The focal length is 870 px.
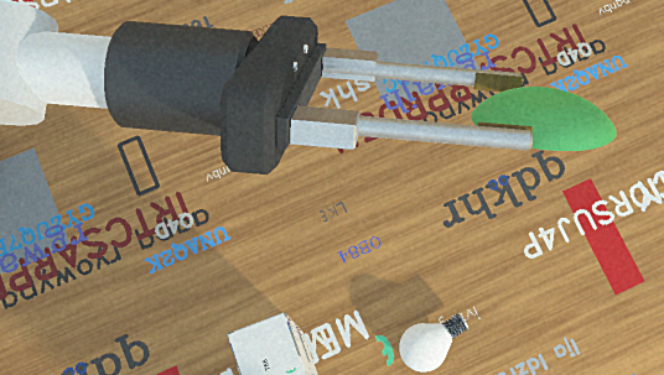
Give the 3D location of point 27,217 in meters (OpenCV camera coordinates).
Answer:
(-0.257, 0.025, 0.762)

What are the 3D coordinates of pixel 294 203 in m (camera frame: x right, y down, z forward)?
(-0.032, 0.014, 0.756)

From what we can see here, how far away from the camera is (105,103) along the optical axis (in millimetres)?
501

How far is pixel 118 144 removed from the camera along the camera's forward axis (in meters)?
0.774

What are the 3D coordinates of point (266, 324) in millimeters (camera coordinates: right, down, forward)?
(-41, 88, 563)

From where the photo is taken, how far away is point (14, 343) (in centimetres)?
73.7

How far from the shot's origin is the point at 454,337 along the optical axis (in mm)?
702

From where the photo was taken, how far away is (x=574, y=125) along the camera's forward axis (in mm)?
456

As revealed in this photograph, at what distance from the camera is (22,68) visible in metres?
0.494

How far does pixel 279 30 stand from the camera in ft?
1.686

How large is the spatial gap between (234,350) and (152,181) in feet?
0.821

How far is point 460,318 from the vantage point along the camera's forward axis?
704 millimetres

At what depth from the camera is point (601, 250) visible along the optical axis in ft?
2.414
